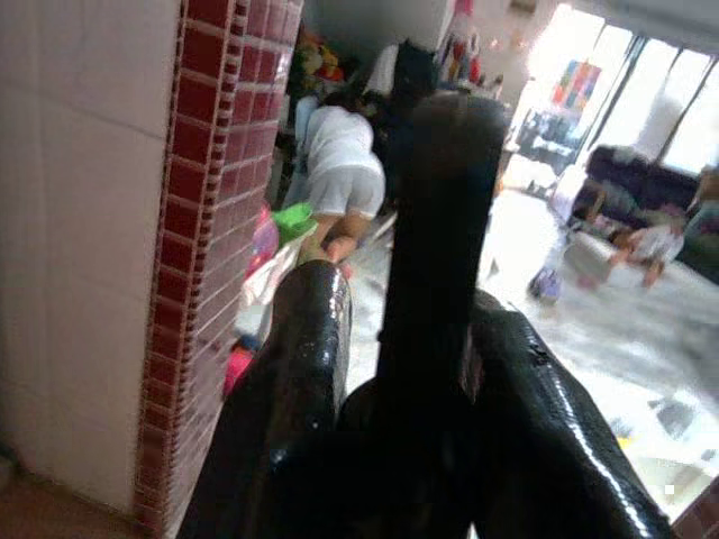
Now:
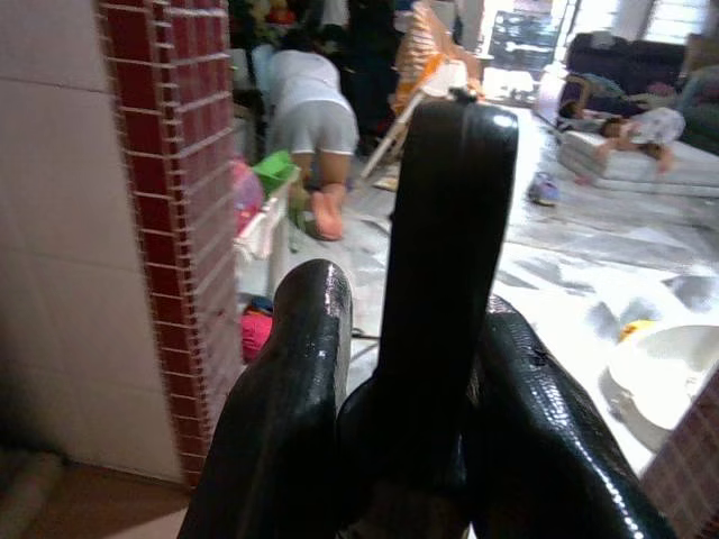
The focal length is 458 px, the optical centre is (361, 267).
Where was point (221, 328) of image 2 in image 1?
[210, 366]
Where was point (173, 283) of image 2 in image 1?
[177, 319]
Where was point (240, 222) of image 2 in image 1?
[251, 267]
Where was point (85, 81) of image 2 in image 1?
[147, 125]
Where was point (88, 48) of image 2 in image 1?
[157, 99]
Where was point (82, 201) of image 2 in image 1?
[112, 226]
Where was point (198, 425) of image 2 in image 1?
[163, 460]
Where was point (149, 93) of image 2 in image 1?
[203, 150]
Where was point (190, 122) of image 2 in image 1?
[232, 179]
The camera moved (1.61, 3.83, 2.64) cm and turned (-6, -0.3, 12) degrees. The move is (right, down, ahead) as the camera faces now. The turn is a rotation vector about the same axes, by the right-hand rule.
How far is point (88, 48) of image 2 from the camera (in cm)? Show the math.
In image 1: (157, 99)
Lens distortion: small
With the camera's turn undone = (157, 99) rotated by (6, 0.3, -12) degrees = (115, 92)
Disparity in y = 92 - 48 = 44 px
Pixels from centre = 92 - 267 = -175 px
Depth = (focal length * move down - pixels from centre * move ahead) / disparity = (458 * 3.83 - (-175) * 2.64) / 44 = (1754.14 - (-462)) / 44 = 2216.14 / 44 = 50.4 cm
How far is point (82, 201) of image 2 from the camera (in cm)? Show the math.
In image 1: (112, 226)
Lens distortion: small
With the camera's turn undone = (112, 226) rotated by (6, 0.3, -12) degrees = (105, 231)
Disparity in y = 231 - 201 = 30 px
Pixels from centre = 231 - 267 = -36 px
Depth = (focal length * move down - pixels from centre * move ahead) / disparity = (458 * 3.83 - (-36) * 2.64) / 30 = (1754.14 - (-95.04)) / 30 = 1849.18 / 30 = 61.6 cm
